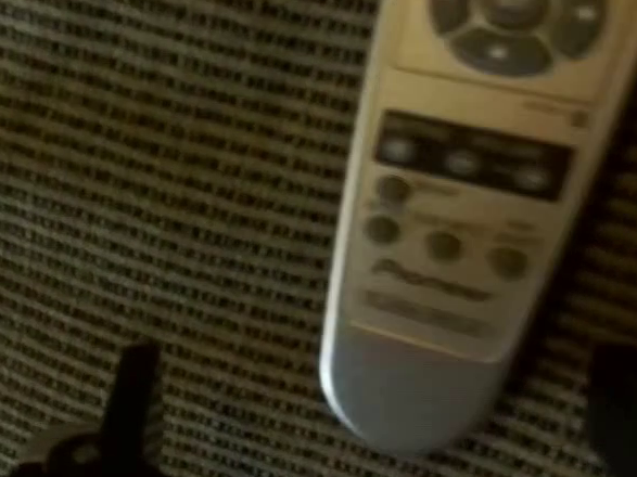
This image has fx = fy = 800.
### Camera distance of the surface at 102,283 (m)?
0.191

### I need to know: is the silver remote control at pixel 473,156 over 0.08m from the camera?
Yes

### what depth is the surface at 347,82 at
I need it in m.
0.169

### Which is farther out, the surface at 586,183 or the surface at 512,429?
surface at 512,429

